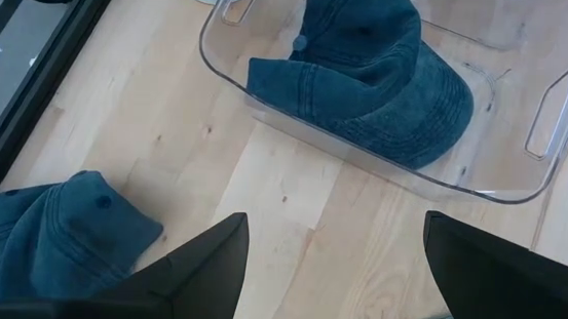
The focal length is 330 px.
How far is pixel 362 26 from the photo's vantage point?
283 millimetres

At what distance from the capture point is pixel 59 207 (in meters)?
0.246

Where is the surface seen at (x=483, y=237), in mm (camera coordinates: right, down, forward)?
(49, 19, 79)

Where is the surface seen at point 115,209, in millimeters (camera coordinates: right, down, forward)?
(-125, 38, 253)

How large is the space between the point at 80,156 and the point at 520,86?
44.4 centimetres

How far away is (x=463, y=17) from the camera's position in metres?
0.341

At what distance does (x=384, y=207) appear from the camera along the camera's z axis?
0.306 m

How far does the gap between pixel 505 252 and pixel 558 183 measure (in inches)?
12.27

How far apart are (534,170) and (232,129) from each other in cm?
29.4

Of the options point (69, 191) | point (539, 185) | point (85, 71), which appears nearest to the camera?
point (69, 191)

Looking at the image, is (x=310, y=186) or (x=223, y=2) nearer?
(x=310, y=186)

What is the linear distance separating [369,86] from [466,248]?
0.655 feet

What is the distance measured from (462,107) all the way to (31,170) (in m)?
0.412

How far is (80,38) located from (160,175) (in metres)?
0.173

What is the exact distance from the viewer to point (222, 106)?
1.106ft

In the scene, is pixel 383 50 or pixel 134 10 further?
pixel 134 10

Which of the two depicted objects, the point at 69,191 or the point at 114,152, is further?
the point at 114,152

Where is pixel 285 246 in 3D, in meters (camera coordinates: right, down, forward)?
(0.001, 0.080, 0.305)

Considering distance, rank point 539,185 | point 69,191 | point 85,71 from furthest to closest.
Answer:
point 85,71, point 539,185, point 69,191

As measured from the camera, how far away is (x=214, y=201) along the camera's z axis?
1.044ft

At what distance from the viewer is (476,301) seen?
0.075 m

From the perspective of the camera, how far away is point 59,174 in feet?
1.095

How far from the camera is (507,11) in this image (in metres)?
0.339
